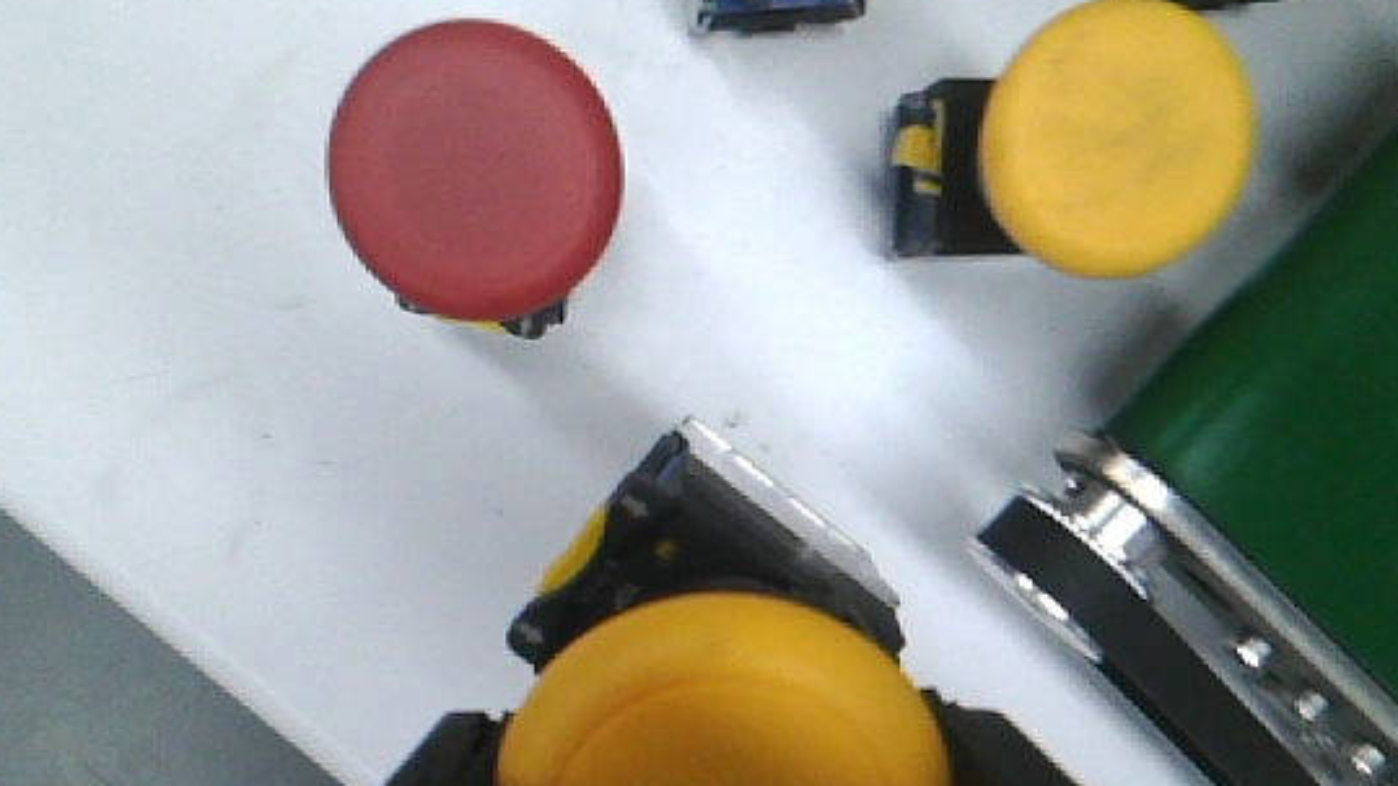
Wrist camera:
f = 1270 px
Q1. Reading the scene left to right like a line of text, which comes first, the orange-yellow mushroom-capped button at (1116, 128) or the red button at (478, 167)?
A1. The red button.

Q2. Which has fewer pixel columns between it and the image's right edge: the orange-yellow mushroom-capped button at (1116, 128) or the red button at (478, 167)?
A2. The orange-yellow mushroom-capped button.

